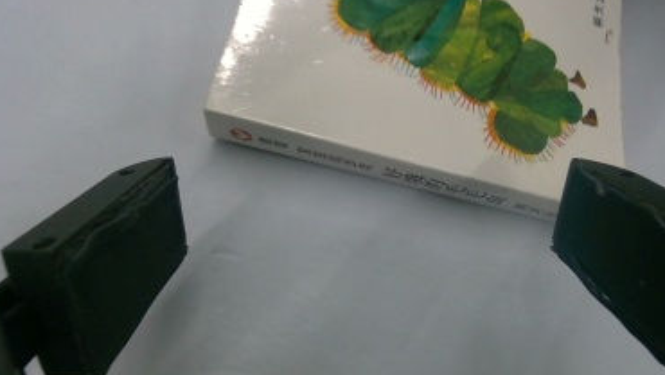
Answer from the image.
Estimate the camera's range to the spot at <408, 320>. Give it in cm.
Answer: Estimated at 10.9 cm.
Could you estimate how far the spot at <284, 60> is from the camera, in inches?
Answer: 4.4 in or so.
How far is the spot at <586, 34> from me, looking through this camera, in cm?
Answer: Close to 13.0 cm.
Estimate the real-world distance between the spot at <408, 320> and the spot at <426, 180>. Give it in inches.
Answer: The distance is about 1.6 in.
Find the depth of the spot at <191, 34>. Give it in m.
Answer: It's roughly 0.137 m from the lens.
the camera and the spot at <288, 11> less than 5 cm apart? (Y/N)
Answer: N
